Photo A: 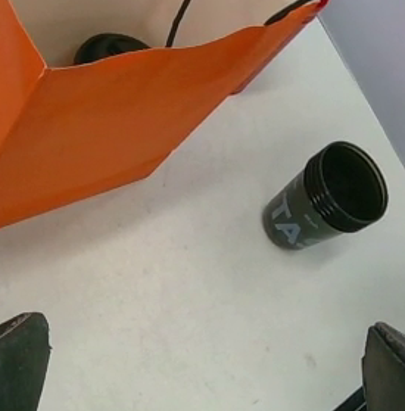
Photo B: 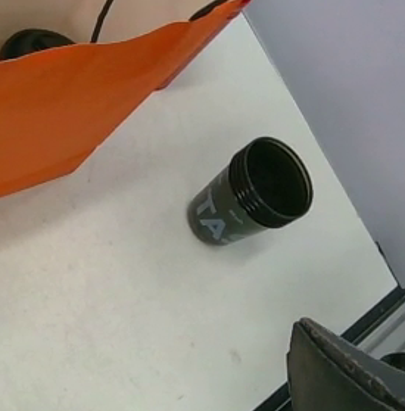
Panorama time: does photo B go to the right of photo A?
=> yes
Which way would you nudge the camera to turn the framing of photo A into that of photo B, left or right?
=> right
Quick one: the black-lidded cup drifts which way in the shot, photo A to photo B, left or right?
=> left
